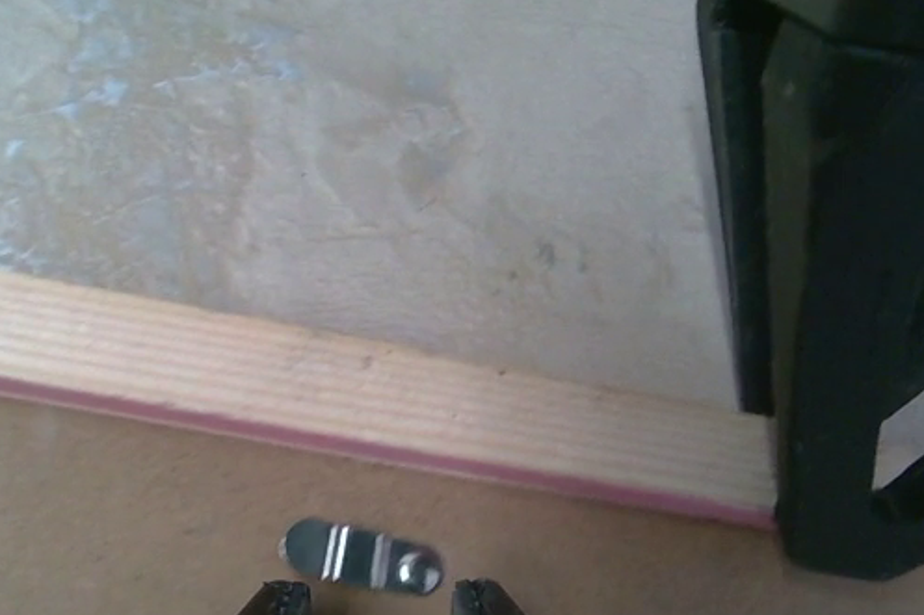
max dimension of the small metal turn-tab = 25 millimeters
